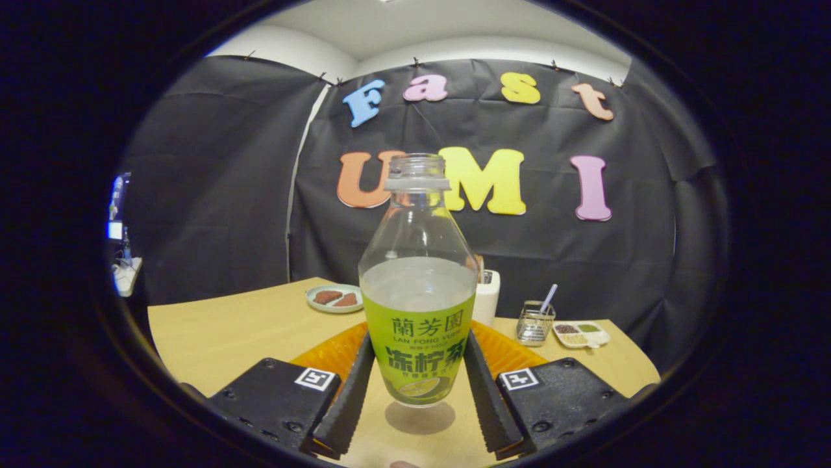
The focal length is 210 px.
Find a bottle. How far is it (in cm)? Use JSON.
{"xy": [417, 267], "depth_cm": 9.3}
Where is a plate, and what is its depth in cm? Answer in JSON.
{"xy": [345, 288], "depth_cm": 63.9}
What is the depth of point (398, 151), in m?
0.807
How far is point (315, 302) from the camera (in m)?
0.484
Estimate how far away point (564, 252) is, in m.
0.583
